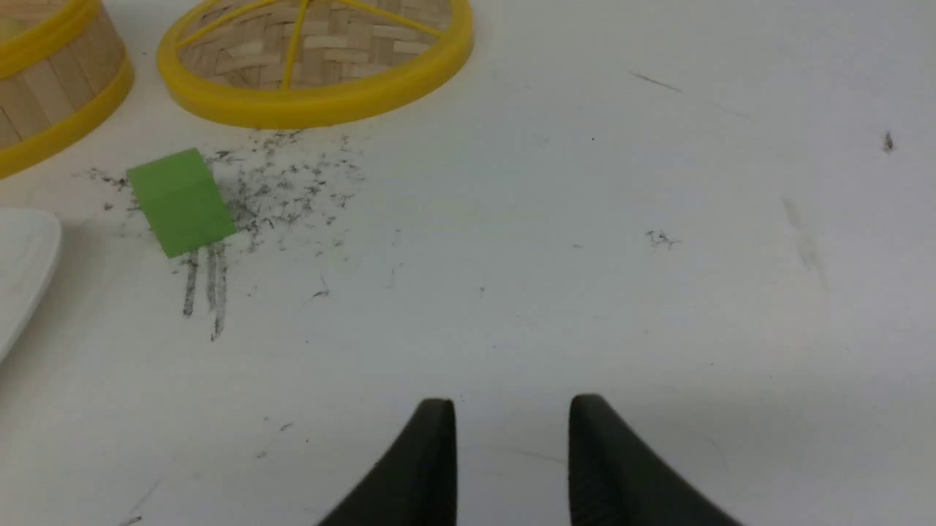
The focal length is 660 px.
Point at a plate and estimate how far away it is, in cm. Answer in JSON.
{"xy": [31, 227], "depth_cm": 31.5}
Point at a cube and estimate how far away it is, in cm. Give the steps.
Position in the image: (173, 185)
Edges: (161, 158), (201, 245)
Size in pixels = sqrt((201 - 161)**2 + (245 - 158)**2) = 96 px
Physical size ~ 4.6 cm
Distance = focal length * physical size / size in pixels = 660 * 4.6 / 96 = 31.6 cm
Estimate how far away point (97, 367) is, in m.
0.279
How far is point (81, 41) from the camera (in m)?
0.405
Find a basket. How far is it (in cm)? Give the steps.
Position in the image: (271, 63)
Edges: (159, 64), (462, 64)
Size in pixels = 462 - 159 = 303 px
Physical size ~ 20.1 cm
Distance = focal length * physical size / size in pixels = 660 * 20.1 / 303 = 43.8 cm
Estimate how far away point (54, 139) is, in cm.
39.8
